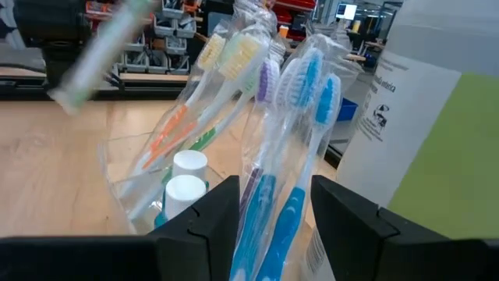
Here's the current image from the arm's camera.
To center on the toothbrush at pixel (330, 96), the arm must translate right.
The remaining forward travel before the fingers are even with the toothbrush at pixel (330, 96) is 3 centimetres.
